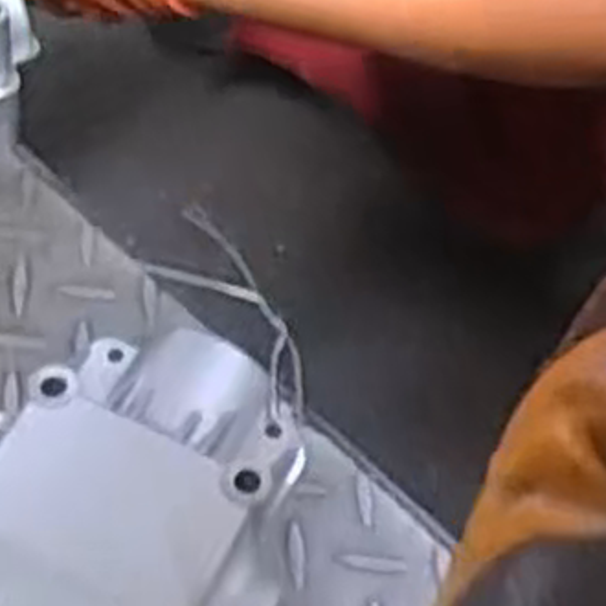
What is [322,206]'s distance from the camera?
103.0cm

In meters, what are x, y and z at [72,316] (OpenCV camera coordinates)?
(-0.105, 0.007, 0.629)

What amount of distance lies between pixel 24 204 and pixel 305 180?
408 mm

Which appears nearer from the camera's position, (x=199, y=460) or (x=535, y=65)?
(x=199, y=460)

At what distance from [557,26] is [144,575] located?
33.2cm

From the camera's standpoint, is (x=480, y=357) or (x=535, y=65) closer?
(x=535, y=65)

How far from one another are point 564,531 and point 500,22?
0.486 m

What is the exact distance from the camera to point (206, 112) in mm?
1052

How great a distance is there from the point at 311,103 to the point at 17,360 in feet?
1.667

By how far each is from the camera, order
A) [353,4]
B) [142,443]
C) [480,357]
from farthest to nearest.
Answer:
[480,357] > [353,4] > [142,443]

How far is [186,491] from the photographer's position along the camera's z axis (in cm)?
49.5

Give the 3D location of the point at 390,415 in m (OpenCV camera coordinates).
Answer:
(0.059, 0.077, 0.969)

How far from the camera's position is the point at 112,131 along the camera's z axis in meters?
1.028

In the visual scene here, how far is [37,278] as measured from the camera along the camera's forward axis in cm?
63.7

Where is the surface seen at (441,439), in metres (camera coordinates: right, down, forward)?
(0.093, 0.092, 0.965)

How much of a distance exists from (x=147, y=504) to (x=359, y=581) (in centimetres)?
12.3

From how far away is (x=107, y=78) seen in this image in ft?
3.402

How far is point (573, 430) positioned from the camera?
0.693 ft

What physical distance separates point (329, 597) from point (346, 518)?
3.5 centimetres

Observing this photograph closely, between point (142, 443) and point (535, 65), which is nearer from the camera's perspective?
point (142, 443)

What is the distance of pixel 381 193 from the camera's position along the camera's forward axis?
1048 mm

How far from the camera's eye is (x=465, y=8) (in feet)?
2.151

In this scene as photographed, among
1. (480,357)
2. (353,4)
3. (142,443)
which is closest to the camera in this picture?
(142,443)
